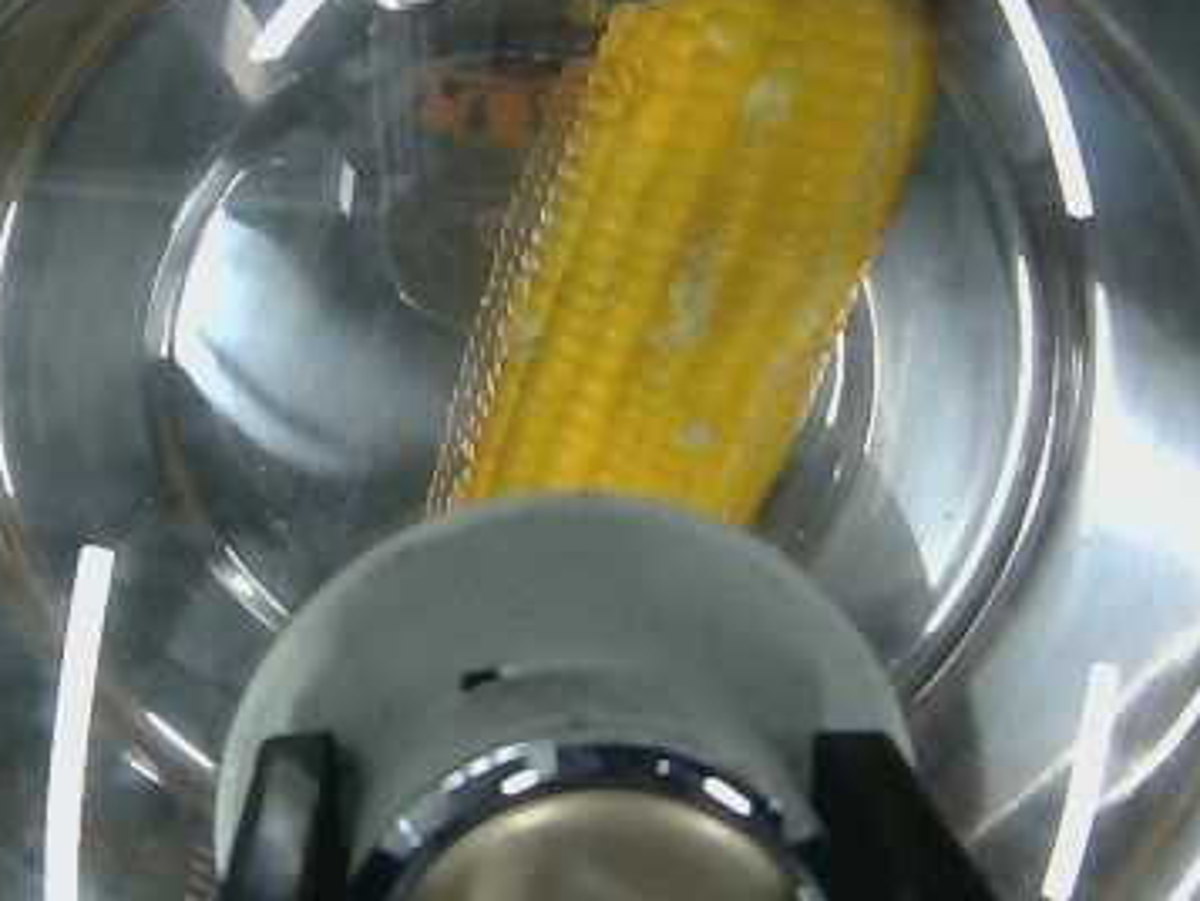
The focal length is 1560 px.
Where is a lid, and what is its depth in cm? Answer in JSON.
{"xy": [31, 273], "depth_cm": 24.7}
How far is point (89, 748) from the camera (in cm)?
25.8
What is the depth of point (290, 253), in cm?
26.5
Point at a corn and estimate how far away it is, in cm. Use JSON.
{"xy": [690, 240], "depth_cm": 22.3}
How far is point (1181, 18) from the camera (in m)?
0.194
